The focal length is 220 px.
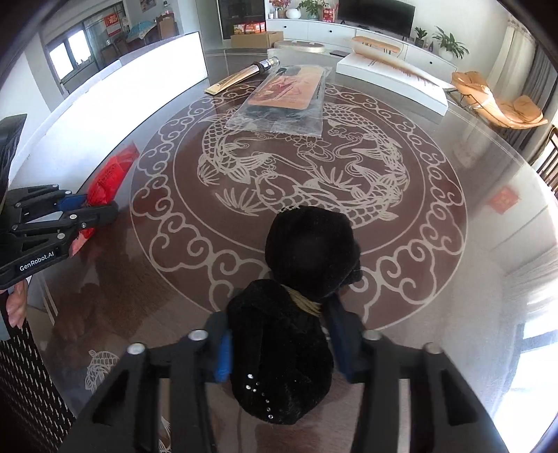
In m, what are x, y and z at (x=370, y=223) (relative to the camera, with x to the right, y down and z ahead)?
(0.065, -0.011, 0.150)

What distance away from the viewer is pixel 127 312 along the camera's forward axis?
12.3cm

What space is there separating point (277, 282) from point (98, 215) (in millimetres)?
169

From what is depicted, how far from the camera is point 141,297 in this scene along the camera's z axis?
128mm

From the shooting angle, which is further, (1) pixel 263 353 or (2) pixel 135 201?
(2) pixel 135 201

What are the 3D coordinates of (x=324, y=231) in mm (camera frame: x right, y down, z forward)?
(20, -4, 103)

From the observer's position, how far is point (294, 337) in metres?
0.086

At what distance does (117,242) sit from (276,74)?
0.303 m

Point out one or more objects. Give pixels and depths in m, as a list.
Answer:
- red packet (112, 174): 0.136 m

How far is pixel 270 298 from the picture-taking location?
0.320 feet

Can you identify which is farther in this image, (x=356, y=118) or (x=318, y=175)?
(x=356, y=118)

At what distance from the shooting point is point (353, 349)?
0.073m

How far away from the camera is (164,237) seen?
0.488 feet

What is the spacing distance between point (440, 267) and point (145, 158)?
1.000 ft

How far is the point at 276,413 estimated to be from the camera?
0.067 meters

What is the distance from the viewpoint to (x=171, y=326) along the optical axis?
120 mm

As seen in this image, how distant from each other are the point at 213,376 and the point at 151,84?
0.354 meters
